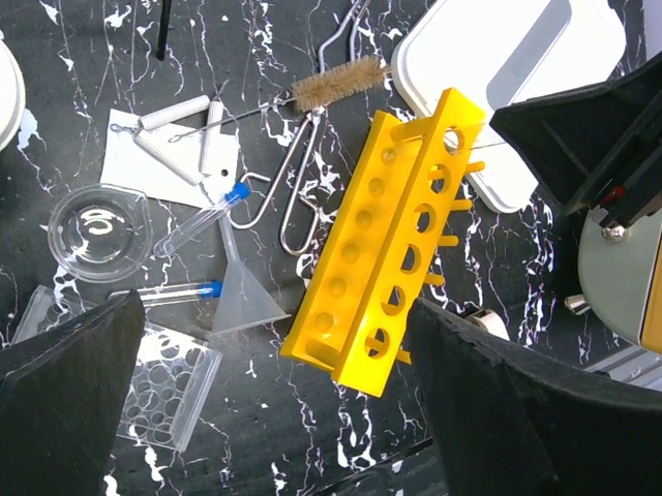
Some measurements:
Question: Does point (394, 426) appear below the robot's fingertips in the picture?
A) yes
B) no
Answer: A

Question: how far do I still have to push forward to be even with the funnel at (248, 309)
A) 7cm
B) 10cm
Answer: B

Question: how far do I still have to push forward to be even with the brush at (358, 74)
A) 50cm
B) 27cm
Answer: B

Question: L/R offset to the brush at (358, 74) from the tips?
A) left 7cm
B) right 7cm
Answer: B

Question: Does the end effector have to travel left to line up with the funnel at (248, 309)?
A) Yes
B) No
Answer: A

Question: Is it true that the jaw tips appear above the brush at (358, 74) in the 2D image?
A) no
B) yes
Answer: A

